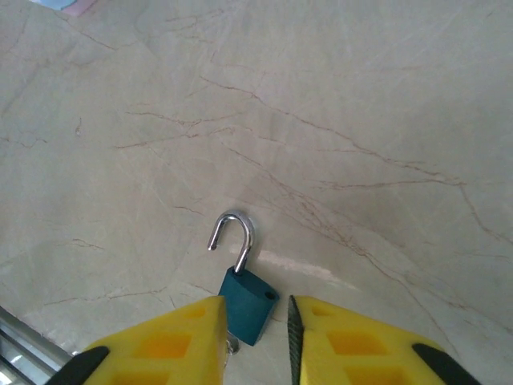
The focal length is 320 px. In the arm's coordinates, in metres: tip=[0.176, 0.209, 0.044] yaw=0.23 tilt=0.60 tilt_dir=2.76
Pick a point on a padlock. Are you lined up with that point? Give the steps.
Padlock: pixel (241, 289)
Going straight down, the gripper lands at: (302, 271)
Gap right in the image ≈ -0.022 m
Gap up in the image ≈ -0.008 m
Image right, in the arm's axes = (cos(yaw), sin(yaw)) = (cos(0.23), sin(0.23)) = (0.974, 0.228)
Image up, in the arm's axes = (-sin(yaw), cos(yaw)) = (-0.228, 0.974)
Move = gap right * image right + gap up * image up = -0.022 * (0.974, 0.228) + (-0.008) * (-0.228, 0.974) = (-0.020, -0.013) m
New position = tip + move = (0.176, 0.209) + (-0.020, -0.013) = (0.156, 0.196) m
Distance to move = sqrt((-0.020)^2 + (-0.013)^2) = 0.024 m
Lined up (within 0.02 m)? 0.024 >= 0.02, so no
